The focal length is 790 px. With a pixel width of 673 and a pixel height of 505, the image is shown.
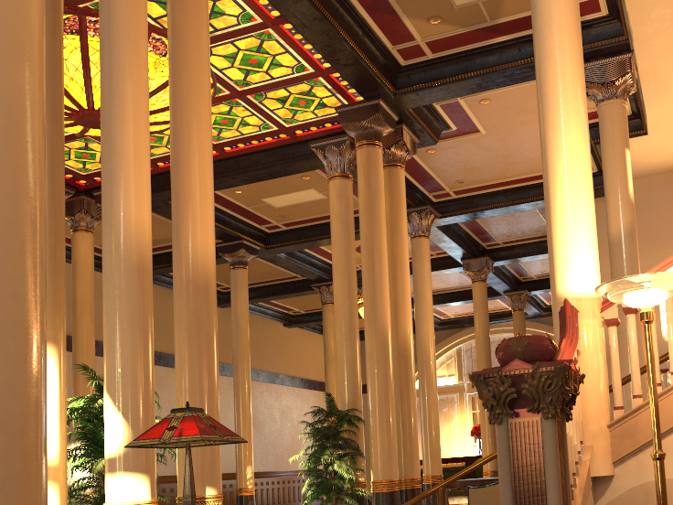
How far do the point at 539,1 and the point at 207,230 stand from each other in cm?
316

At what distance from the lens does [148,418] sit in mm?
5844

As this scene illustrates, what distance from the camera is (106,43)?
657 cm

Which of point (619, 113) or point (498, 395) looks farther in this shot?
point (619, 113)

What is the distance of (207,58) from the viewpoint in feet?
24.5

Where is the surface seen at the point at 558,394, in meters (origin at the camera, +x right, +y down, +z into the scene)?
(1.01, 0.63, 3.48)

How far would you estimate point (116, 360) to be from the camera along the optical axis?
588 centimetres

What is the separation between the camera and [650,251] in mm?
14698

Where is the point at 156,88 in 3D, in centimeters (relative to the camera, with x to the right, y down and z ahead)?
(-214, -191, 1033)

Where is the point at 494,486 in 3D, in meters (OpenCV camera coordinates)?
(2.65, 3.85, 12.66)

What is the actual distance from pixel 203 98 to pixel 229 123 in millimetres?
4991

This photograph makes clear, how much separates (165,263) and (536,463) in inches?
617

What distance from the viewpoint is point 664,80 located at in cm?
1149

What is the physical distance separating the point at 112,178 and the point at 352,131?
5.34m

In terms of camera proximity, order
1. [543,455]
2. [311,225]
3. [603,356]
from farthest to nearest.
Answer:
[311,225] > [603,356] > [543,455]

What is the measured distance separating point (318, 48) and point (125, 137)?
3.94m

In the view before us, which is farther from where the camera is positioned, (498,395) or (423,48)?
(423,48)

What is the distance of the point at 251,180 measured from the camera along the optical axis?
1360 cm

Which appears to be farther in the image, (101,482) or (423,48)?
(423,48)

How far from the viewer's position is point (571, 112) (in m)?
5.70

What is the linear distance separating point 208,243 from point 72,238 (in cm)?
779

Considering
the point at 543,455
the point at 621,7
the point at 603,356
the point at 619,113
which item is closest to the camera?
the point at 543,455

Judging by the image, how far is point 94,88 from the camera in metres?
10.1
